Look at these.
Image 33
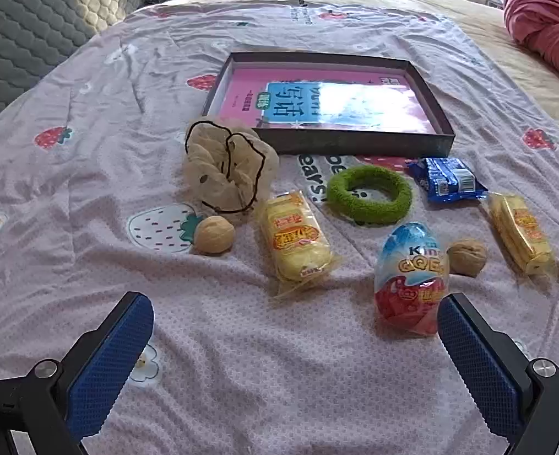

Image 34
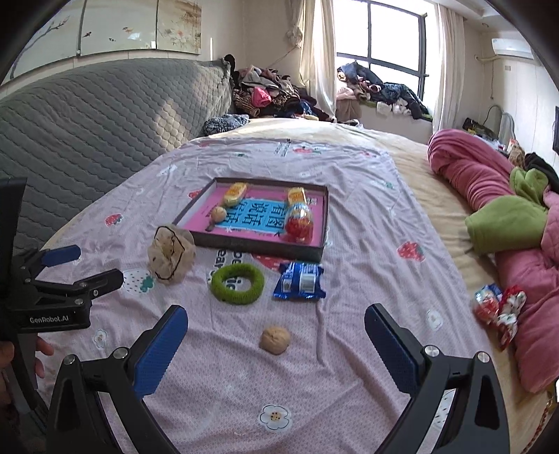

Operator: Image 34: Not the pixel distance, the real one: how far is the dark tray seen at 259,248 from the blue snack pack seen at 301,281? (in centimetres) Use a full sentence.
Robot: Measured in 3D, the distance from the dark tray seen at 259,248 to the blue snack pack seen at 301,281 is 11.1 centimetres.
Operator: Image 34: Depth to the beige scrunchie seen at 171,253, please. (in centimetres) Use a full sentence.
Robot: Along the camera's viewing axis, the beige scrunchie seen at 171,253 is 33.6 centimetres out.
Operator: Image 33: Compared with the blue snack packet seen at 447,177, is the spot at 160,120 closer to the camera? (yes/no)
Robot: No
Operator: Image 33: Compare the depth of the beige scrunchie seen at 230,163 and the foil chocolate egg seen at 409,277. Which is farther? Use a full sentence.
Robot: For the beige scrunchie seen at 230,163 versus the foil chocolate egg seen at 409,277, the deeper object is the beige scrunchie.
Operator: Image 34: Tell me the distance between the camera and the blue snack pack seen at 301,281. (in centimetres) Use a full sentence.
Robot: In camera coordinates, the blue snack pack seen at 301,281 has a depth of 29.5 centimetres.
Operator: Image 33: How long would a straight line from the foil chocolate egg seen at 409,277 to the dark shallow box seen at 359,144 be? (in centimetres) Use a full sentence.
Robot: The 3D distance between the foil chocolate egg seen at 409,277 and the dark shallow box seen at 359,144 comes to 20.7 centimetres.
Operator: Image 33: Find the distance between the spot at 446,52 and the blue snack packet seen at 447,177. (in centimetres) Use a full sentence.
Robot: The straight-line distance between the spot at 446,52 and the blue snack packet seen at 447,177 is 48.2 centimetres.
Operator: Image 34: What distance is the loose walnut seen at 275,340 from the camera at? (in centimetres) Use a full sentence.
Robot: Along the camera's viewing axis, the loose walnut seen at 275,340 is 22.7 centimetres out.
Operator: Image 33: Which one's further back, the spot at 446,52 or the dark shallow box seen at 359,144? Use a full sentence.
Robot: Comparing how far the spot at 446,52 and the dark shallow box seen at 359,144 are from the camera, the farther is the spot at 446,52.
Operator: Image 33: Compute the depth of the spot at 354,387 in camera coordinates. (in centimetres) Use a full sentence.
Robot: From where the picture was taken, the spot at 354,387 is about 19.7 centimetres away.
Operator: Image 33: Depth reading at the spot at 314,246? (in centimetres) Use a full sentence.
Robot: Relative to the camera, the spot at 314,246 sits at a depth of 25.2 centimetres.
